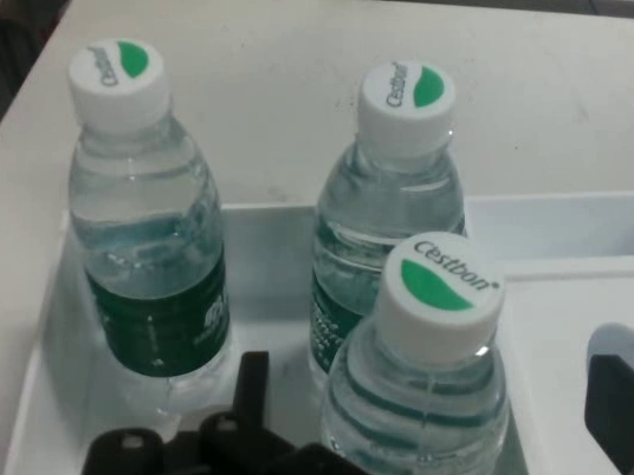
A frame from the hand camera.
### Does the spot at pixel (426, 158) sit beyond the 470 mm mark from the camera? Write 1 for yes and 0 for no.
0

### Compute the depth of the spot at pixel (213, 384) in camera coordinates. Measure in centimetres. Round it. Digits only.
36

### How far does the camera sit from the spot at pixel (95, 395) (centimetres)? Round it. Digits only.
37

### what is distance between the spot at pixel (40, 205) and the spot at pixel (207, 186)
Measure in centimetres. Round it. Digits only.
22

